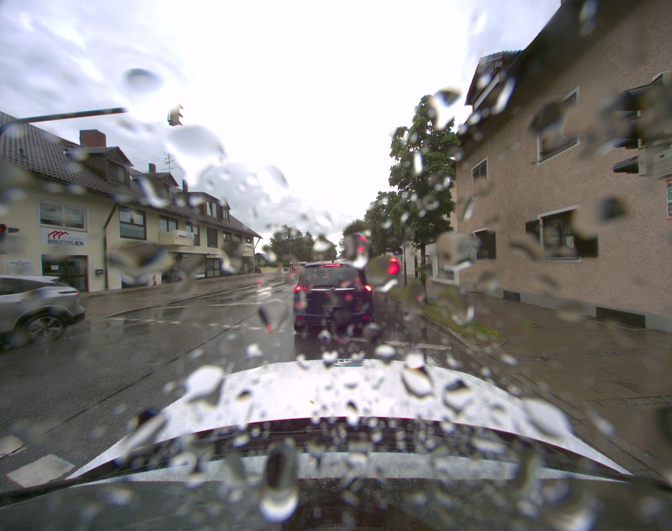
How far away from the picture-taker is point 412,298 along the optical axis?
1030 cm

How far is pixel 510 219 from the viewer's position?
9006 millimetres

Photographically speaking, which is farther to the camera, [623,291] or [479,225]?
[479,225]

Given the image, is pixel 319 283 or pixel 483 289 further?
pixel 483 289

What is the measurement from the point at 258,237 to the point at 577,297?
38.0m

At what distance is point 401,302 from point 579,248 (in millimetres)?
5334

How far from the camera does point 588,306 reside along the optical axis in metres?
6.12

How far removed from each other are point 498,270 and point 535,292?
2.05 meters

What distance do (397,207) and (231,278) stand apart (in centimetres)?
2596

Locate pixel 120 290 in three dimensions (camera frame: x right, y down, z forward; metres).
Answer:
(-12.29, 1.46, 14.06)

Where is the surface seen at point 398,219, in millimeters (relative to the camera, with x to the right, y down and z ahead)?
(2146, -1640, 9412)

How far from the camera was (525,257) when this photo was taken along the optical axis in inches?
328

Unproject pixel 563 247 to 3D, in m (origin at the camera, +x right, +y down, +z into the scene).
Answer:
(6.32, -0.45, 7.14)

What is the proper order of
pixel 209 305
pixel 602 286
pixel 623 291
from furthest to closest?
pixel 209 305 → pixel 602 286 → pixel 623 291

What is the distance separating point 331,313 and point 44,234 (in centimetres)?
1653

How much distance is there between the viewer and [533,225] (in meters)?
7.80

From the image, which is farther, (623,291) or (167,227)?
(167,227)

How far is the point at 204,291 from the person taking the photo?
16.7 m

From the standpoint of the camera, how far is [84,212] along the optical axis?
47.7 ft

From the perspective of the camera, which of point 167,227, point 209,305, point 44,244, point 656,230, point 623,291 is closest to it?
point 656,230

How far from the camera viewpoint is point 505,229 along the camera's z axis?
9.32m

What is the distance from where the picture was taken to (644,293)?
4960 mm

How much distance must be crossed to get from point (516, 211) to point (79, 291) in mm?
13059
